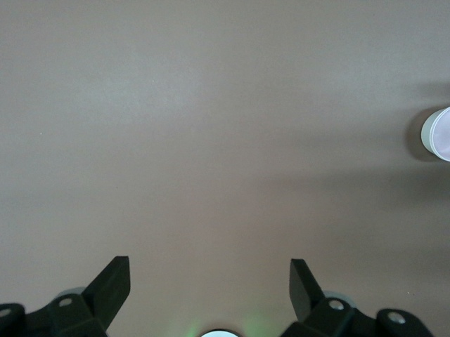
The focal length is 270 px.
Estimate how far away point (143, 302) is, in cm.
69.1
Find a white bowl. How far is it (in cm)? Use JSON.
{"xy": [434, 135], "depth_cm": 55.1}
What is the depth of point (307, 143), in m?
0.602
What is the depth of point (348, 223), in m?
0.635
